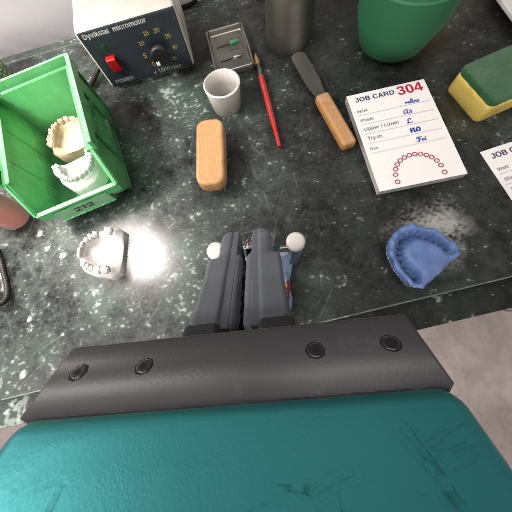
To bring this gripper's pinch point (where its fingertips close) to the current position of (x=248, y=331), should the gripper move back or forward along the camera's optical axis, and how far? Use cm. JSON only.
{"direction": "back", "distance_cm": 8.7}

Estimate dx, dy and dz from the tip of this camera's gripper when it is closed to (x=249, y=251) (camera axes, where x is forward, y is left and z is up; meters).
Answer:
(-0.005, 0.000, -0.001)

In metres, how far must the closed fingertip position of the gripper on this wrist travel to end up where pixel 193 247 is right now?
0.175

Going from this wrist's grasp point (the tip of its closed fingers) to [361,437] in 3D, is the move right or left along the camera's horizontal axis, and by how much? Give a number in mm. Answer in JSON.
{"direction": "right", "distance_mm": 22}

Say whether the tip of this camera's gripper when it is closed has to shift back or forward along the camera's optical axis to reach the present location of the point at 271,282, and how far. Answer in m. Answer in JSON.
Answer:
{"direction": "back", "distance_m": 0.055}

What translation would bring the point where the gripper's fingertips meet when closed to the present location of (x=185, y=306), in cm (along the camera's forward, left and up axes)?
(14.0, 8.1, -6.5)

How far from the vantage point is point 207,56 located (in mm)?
388

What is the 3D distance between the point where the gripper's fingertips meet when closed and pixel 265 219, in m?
0.164

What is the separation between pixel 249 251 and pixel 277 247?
0.078 m

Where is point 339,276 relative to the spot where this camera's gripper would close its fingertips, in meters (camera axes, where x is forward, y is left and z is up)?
(0.131, -0.102, -0.028)

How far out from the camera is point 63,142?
34.6 cm

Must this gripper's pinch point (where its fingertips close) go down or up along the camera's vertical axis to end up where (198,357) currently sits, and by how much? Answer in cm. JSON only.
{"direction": "down", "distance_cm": 3.0}

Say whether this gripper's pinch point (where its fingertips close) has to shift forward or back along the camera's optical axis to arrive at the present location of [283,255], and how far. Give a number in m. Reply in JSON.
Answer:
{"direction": "forward", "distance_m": 0.029}

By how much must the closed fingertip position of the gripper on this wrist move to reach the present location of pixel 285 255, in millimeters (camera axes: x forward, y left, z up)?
(30, -26, -3)

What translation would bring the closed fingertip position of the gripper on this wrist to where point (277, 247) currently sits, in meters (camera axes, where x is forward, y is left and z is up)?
(0.069, -0.024, 0.004)

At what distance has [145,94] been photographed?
38.1cm

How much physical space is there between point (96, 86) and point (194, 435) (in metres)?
0.527

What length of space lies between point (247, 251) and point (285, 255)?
45 millimetres

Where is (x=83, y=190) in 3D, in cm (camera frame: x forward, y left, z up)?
(32.9, 23.3, 8.9)

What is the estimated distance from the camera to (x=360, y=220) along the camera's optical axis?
11.76 inches
